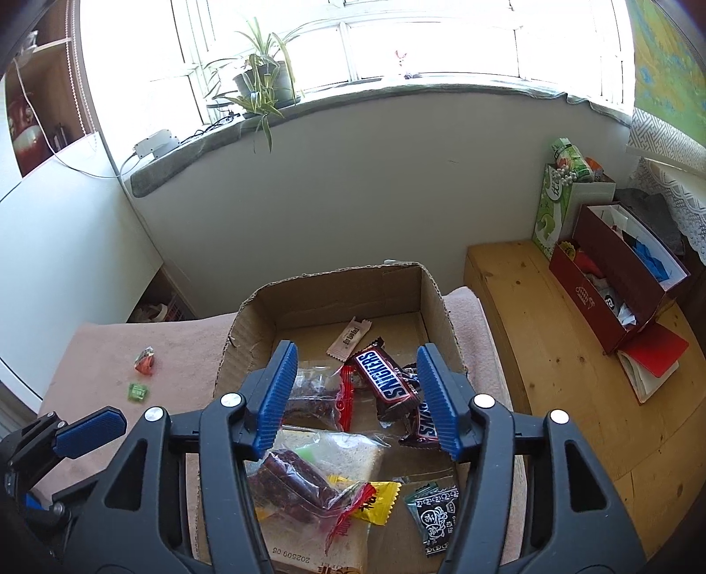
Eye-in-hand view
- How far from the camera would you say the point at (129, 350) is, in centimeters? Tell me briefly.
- 30.7 cm, roughly.
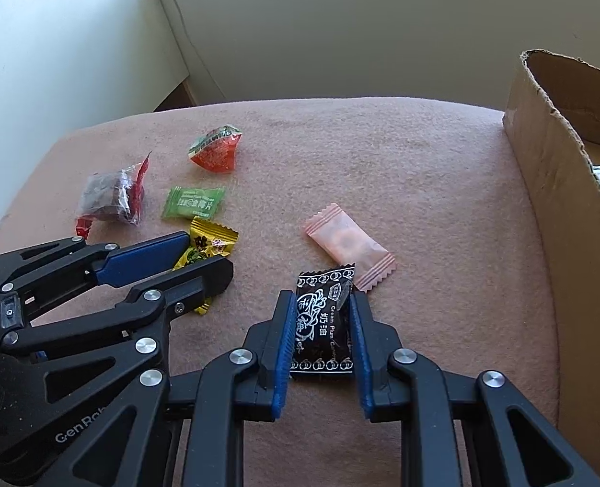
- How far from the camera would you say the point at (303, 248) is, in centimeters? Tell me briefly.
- 14.8 cm, roughly.
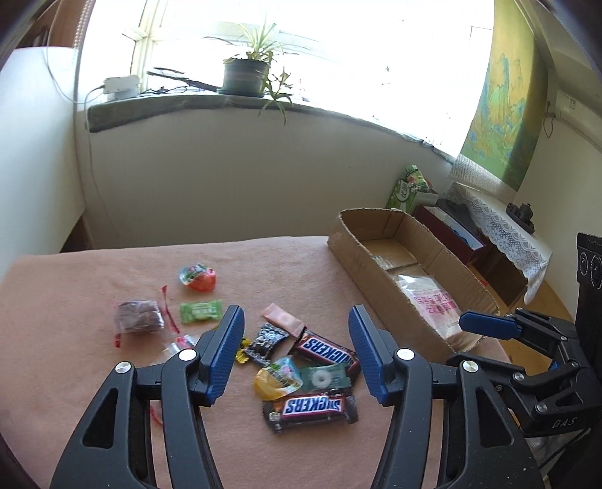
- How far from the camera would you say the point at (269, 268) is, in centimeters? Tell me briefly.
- 31.0 cm, roughly.
